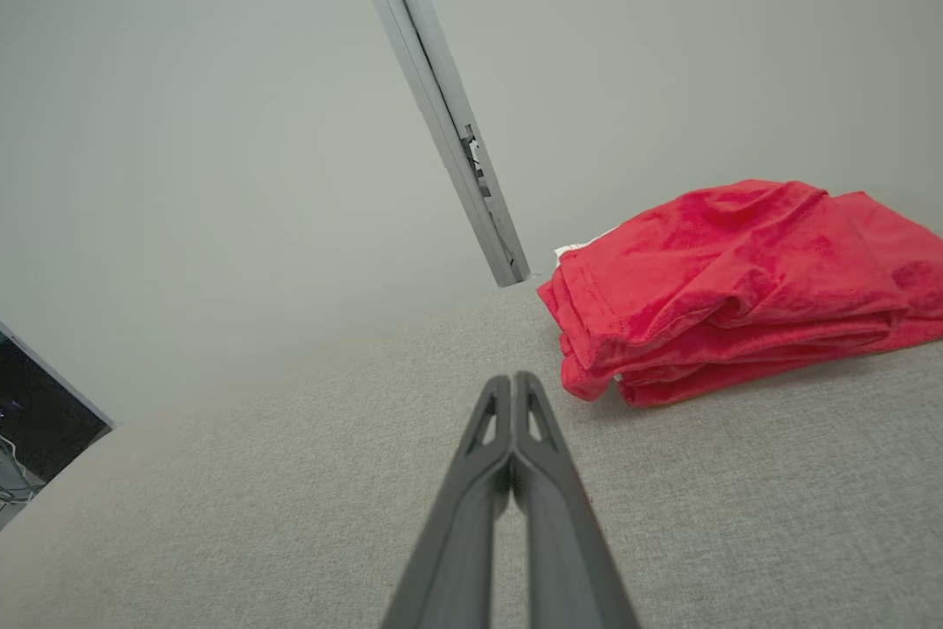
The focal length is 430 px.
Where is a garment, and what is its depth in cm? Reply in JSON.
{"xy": [760, 280], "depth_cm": 22.2}
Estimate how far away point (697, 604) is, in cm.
16.7
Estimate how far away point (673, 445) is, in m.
0.224
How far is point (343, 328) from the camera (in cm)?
84.5
